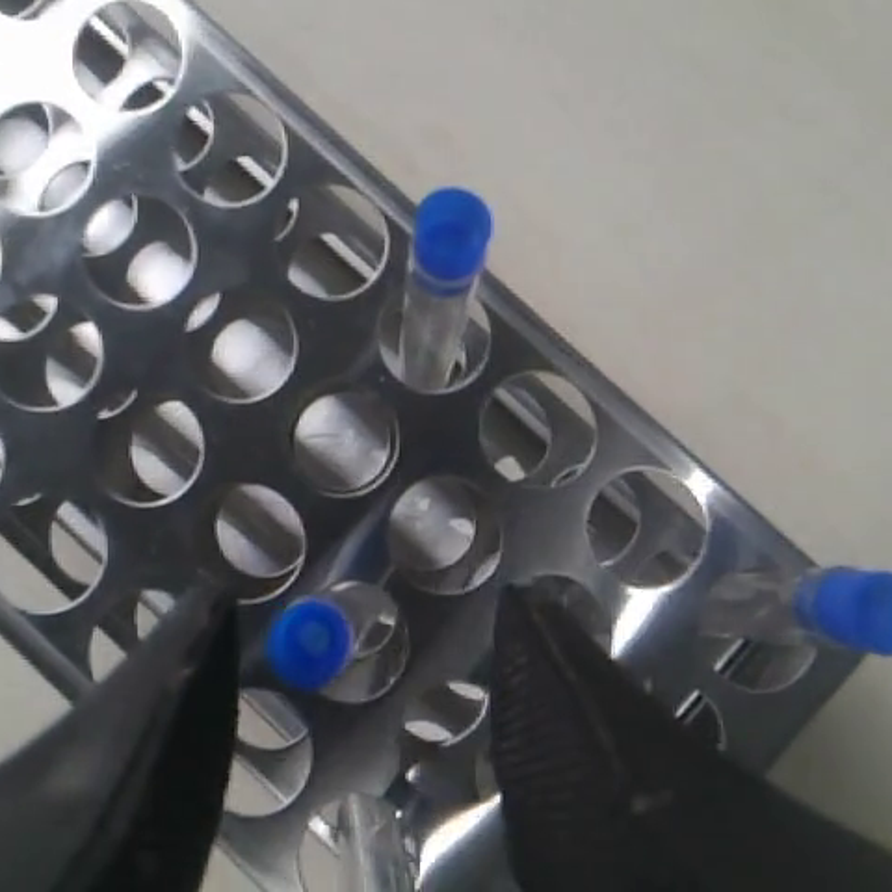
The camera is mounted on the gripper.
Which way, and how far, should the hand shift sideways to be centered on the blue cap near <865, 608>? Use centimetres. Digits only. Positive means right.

+7.0

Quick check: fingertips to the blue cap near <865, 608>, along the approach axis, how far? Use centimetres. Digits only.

0.9

